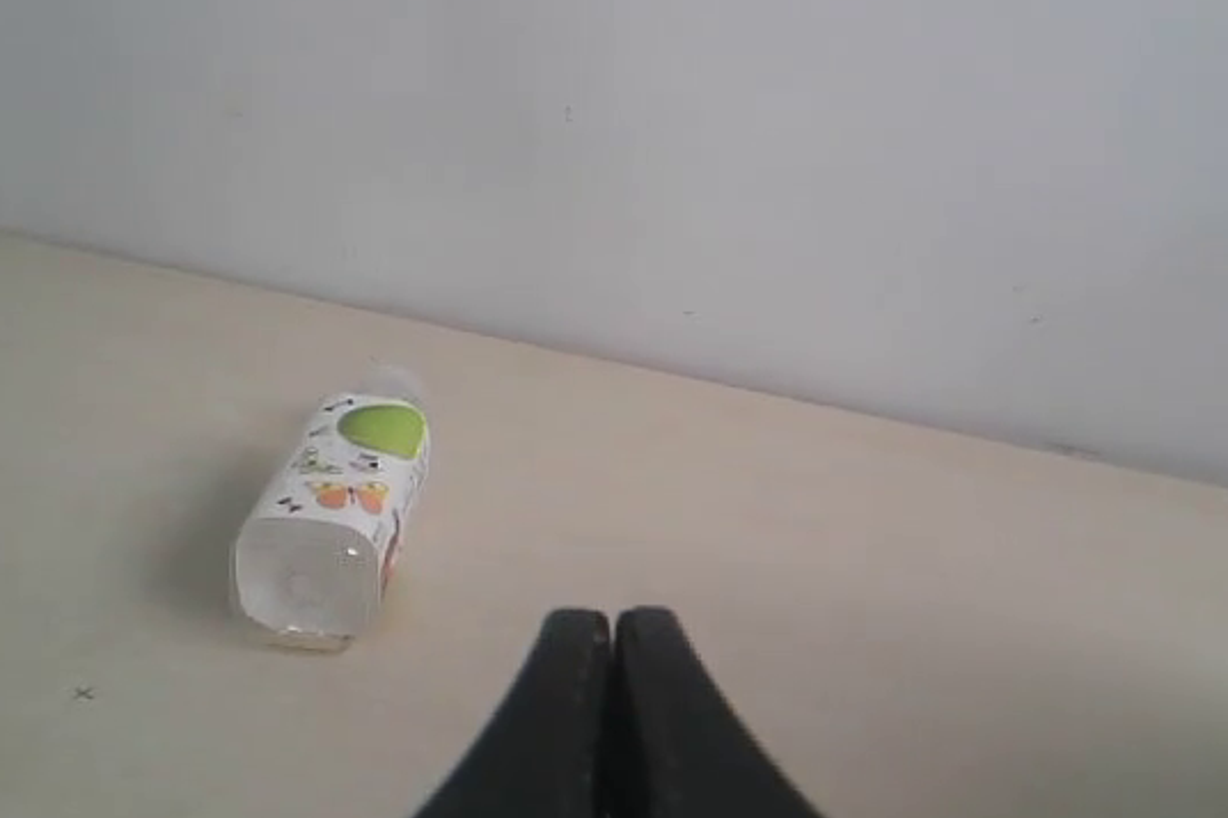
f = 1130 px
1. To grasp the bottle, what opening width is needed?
Around 6.1 cm across.
